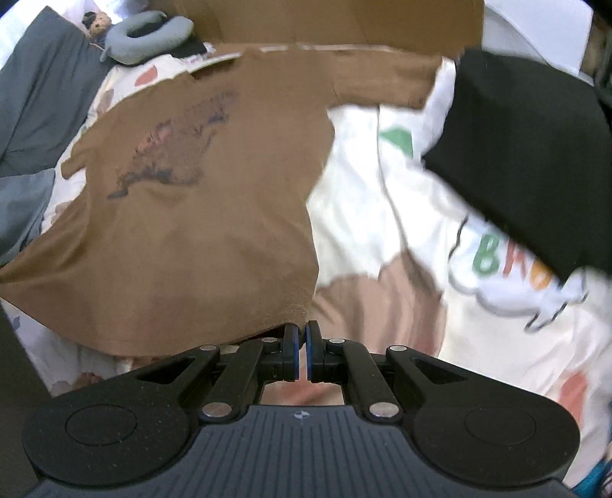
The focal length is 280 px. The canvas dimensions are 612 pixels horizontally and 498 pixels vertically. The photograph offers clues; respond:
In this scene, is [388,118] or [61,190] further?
[61,190]

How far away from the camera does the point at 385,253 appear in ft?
0.877

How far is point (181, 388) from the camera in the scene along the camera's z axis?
0.202ft

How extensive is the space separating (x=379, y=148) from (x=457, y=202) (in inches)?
4.89

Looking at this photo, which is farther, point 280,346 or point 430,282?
point 430,282

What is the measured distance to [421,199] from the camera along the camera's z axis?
271 mm

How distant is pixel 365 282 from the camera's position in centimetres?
26.0

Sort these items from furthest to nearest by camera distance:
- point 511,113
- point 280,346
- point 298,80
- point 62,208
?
1. point 62,208
2. point 298,80
3. point 511,113
4. point 280,346

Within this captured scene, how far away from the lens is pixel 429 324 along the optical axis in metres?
0.216

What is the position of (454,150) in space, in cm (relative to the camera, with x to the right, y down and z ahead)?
(15.8, -11.7, 25.2)

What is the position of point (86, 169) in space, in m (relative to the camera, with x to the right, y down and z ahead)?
(-0.493, -0.214, 0.491)

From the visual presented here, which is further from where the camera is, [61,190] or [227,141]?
[61,190]

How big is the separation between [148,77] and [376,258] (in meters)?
0.747

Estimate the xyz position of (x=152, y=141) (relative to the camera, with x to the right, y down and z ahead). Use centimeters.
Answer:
(-28.3, -23.0, 45.6)

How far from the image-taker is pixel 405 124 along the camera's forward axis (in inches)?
13.29

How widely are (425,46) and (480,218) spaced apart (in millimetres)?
389

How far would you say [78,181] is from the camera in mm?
501

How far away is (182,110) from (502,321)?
61.2 centimetres

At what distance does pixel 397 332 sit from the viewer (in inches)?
9.15

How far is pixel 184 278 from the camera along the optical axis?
0.303 meters

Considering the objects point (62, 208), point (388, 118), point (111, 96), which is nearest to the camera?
point (388, 118)

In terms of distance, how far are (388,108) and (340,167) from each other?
13.3 centimetres

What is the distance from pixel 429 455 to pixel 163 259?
34.2 centimetres
